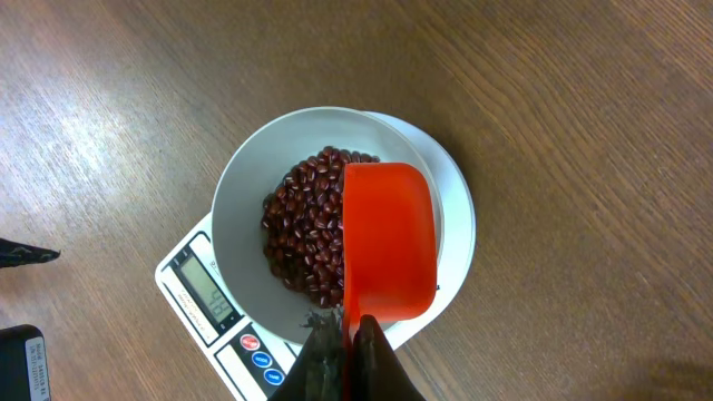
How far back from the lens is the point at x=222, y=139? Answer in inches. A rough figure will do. Somewhere near 11 inches.
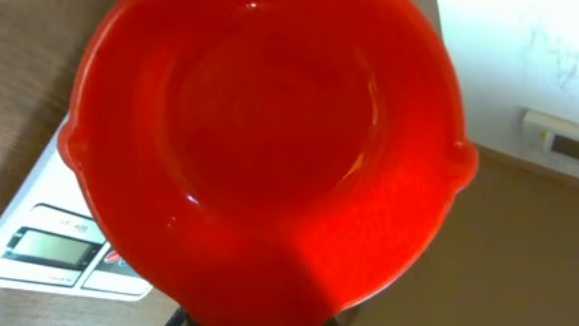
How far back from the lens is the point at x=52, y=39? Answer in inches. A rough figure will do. Somewhere near 9 inches.
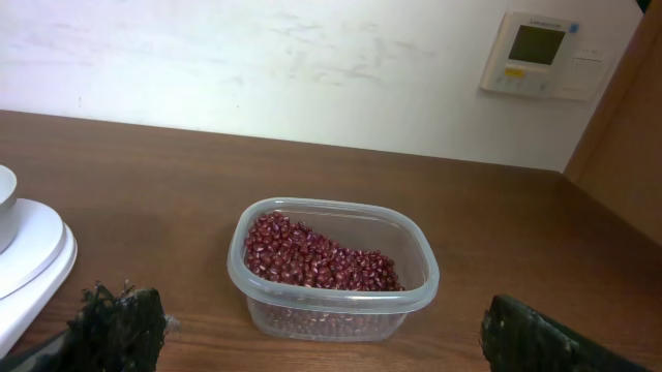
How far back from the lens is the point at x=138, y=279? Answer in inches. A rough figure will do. Somewhere near 12 inches.
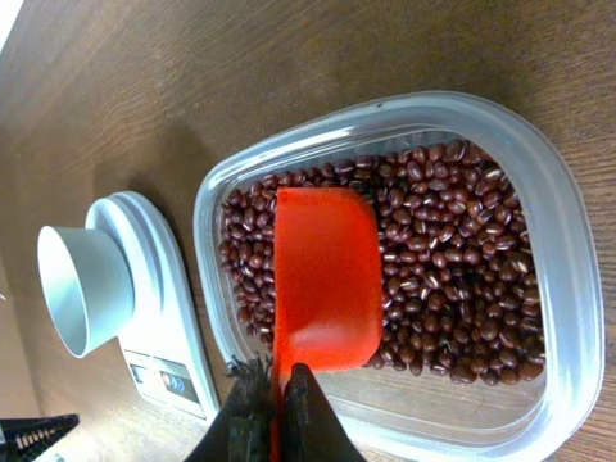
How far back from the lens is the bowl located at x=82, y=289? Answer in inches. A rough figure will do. Somewhere near 12 inches.
